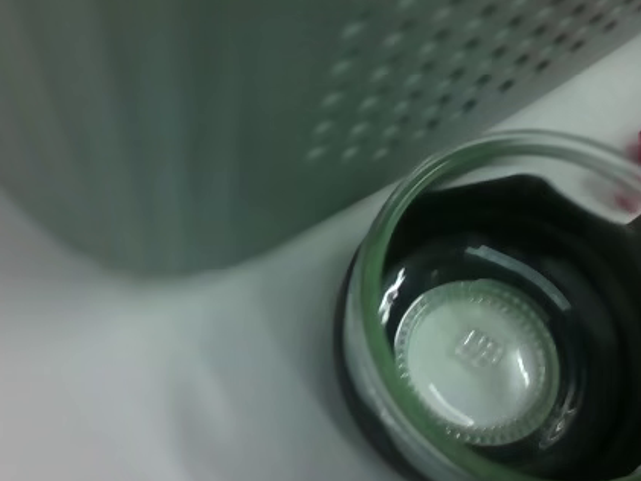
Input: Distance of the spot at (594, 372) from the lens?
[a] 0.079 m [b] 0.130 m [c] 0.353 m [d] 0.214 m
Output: [d] 0.214 m
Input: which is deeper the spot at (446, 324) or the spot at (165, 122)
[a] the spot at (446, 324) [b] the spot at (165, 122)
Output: [a] the spot at (446, 324)
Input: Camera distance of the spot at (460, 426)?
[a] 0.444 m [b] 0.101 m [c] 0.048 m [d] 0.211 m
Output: [d] 0.211 m
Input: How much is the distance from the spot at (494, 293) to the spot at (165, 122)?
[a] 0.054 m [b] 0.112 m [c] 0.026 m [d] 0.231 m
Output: [b] 0.112 m
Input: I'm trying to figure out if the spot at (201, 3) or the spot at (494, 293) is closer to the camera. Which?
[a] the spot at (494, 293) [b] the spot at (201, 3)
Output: [b] the spot at (201, 3)
